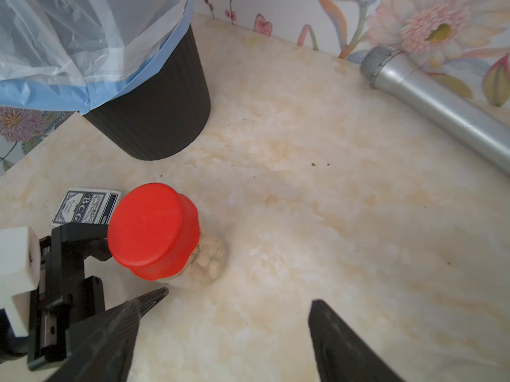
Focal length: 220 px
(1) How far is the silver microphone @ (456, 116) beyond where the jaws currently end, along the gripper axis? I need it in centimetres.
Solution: Around 20.0 centimetres forward.
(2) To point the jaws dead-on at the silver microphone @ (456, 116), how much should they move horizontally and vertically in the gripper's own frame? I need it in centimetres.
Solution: It's 26.3 centimetres to the right and 4.4 centimetres up.
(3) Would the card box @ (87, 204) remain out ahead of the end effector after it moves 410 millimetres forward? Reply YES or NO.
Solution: NO.
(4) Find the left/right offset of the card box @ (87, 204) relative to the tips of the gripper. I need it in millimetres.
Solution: Close to 215 millimetres to the left.
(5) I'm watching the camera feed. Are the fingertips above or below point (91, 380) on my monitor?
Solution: The fingertips appear above point (91, 380) in the photo.
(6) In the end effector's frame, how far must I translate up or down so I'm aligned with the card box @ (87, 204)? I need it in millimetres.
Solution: The gripper's vertical error to the card box @ (87, 204), expressed in its own frame, is 88 millimetres down.
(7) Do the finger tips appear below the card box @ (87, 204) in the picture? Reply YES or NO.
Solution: YES.
